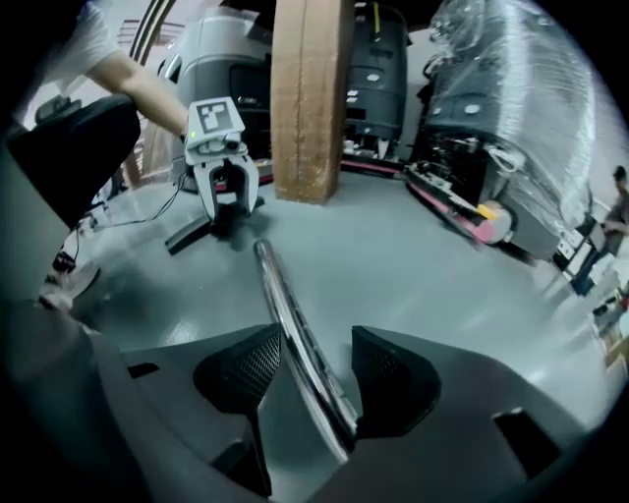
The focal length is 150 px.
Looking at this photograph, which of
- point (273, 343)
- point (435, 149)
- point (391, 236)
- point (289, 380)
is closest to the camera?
point (273, 343)

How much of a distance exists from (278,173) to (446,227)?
533 mm

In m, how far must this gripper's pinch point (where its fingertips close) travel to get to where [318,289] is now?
0.10

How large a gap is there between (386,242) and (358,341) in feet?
0.82

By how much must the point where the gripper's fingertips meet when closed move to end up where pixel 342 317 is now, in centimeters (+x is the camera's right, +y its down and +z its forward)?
(4.0, 2.5, 6.4)

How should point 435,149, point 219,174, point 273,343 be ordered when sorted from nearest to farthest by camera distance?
point 273,343
point 219,174
point 435,149

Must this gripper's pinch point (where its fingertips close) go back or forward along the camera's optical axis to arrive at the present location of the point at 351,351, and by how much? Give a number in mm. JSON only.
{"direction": "forward", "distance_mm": 34}

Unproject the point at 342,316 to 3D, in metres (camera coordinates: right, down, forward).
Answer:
(0.033, 0.077, 0.172)

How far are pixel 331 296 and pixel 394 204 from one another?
0.43 meters

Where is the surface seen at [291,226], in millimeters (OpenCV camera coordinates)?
(-51, -60, 315)

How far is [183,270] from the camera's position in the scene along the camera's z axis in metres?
0.21

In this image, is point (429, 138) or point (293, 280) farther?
point (429, 138)

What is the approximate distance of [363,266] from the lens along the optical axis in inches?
9.31

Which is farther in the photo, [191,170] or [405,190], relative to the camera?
[405,190]

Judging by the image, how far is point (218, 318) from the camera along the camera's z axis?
6.23 inches

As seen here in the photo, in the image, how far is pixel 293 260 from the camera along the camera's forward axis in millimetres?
240

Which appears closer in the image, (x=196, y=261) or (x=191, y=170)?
(x=191, y=170)

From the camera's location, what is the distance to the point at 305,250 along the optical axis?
0.26 m

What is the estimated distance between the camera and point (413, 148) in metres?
1.01

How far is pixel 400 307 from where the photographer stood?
0.18 m

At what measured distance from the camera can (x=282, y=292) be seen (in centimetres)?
16.4

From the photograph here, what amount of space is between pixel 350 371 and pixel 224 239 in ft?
1.00

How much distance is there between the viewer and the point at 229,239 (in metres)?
0.28

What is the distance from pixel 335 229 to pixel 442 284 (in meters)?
0.23

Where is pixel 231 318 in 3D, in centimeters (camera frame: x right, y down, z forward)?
(-10.3, 8.0, 16.1)

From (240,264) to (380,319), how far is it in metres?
0.22

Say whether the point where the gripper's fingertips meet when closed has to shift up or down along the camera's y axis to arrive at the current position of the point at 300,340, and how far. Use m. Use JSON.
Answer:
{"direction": "down", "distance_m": 0.031}
